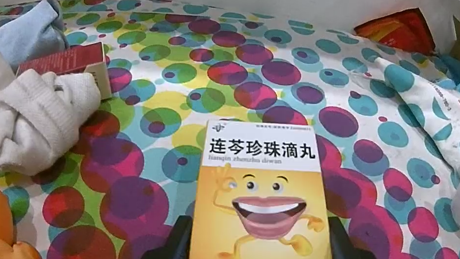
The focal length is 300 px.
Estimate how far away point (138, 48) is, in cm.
22.0
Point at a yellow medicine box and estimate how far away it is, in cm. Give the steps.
Location: (263, 211)
Edge pixels: (193, 219), (327, 228)
Apparent size = √((327 − 193)² + (228 − 219)²) = 134 px
Physical size ≈ 5.1 cm
Depth = focal length × physical size / apparent size = 300 × 5.1 / 134 = 11.4 cm
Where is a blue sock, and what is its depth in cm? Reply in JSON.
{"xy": [32, 34], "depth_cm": 15.5}
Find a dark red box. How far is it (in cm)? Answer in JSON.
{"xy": [67, 64], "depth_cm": 15.3}
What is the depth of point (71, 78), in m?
0.142
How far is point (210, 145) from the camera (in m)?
0.131
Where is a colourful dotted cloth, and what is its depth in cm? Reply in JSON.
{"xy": [263, 59], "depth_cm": 23.3}
